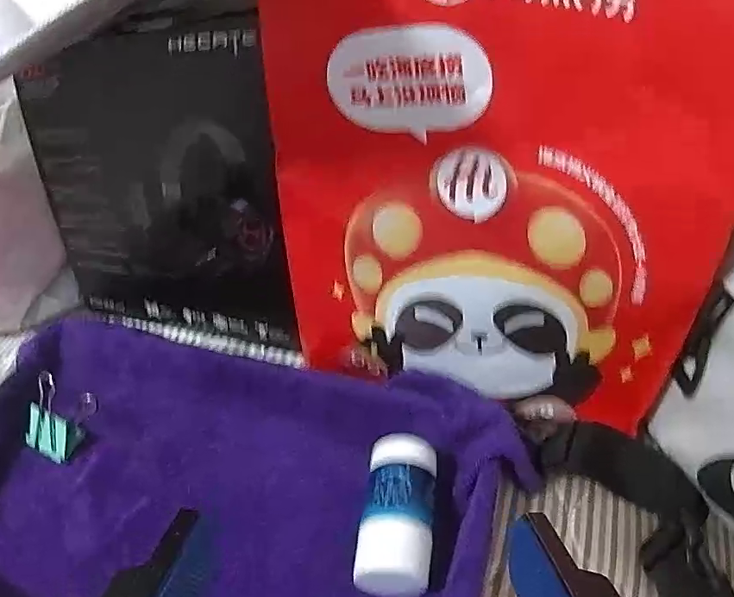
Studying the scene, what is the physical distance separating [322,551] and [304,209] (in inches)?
7.10

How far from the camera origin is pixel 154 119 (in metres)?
0.286

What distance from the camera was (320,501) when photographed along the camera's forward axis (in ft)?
0.895

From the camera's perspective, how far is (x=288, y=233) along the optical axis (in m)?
0.293

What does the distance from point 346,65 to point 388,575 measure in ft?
0.762

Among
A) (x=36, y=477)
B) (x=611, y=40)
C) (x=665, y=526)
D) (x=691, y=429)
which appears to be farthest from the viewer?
(x=36, y=477)

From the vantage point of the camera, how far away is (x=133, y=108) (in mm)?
285

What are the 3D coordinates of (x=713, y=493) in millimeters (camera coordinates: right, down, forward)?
(196, 100, 235)

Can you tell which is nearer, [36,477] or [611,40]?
[611,40]

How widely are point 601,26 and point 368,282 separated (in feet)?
0.583

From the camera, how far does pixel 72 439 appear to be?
0.975 feet

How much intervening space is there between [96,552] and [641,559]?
0.308 metres

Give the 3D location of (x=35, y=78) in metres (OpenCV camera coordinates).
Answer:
(-0.218, -0.158, 0.284)

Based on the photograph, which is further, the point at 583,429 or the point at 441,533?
the point at 583,429

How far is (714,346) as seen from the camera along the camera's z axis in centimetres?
23.7

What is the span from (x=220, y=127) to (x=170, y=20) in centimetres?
7.0

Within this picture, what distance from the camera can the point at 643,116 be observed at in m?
0.194

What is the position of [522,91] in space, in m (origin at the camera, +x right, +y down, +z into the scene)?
(0.066, -0.091, 0.209)

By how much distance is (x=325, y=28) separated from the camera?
21.6 centimetres

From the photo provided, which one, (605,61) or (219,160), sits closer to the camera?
(605,61)

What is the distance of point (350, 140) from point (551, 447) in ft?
0.655

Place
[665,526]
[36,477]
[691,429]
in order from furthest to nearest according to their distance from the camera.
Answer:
1. [36,477]
2. [691,429]
3. [665,526]

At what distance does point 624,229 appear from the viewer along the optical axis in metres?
0.224
